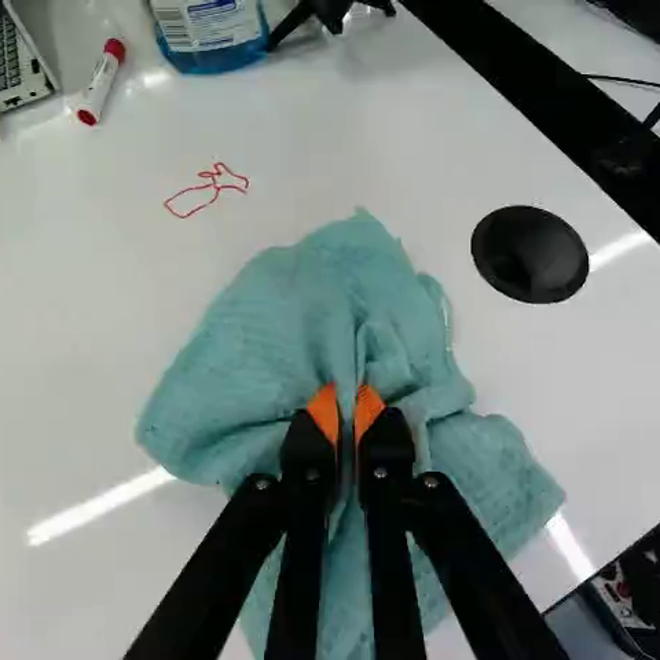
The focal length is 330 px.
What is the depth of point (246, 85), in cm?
33.0
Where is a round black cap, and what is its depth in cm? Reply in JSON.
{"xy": [531, 256], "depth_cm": 25.2}
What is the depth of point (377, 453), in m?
0.136
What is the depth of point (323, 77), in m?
0.334
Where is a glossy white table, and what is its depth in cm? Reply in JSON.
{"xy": [33, 345], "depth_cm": 22.8}
